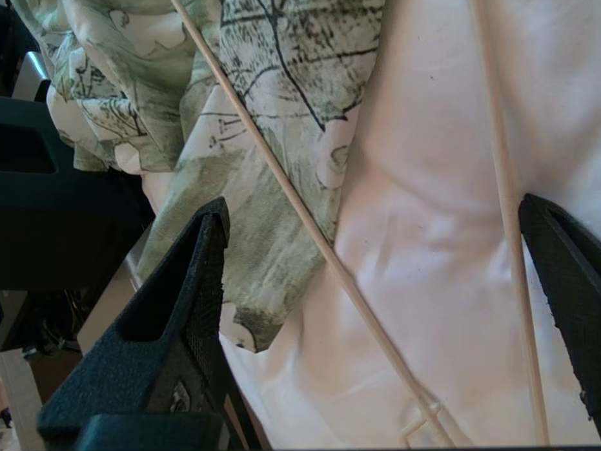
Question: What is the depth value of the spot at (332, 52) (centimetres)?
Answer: ~12.9 cm

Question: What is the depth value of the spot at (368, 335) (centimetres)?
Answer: ~17.2 cm

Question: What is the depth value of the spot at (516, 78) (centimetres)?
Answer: ~9.8 cm

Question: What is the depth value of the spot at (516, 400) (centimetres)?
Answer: ~12.8 cm

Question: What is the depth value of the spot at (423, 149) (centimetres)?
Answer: ~12.6 cm

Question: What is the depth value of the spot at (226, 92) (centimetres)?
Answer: ~18.2 cm

